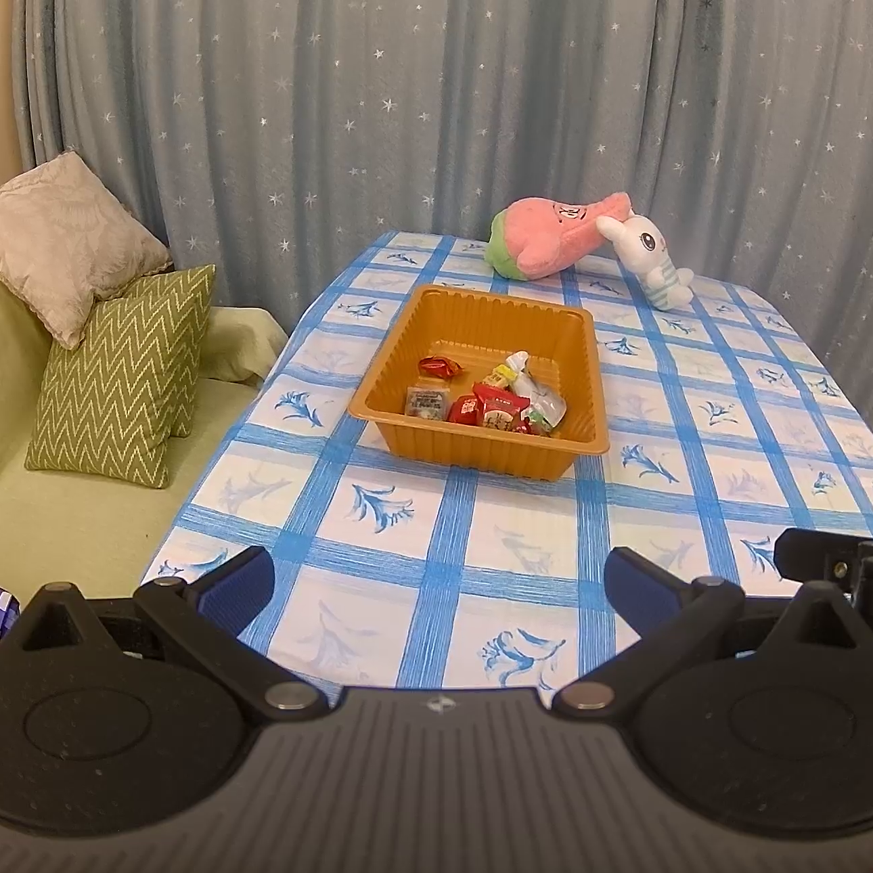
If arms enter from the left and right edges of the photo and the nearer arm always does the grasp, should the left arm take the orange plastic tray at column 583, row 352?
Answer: no
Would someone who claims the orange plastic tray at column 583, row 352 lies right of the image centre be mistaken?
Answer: no
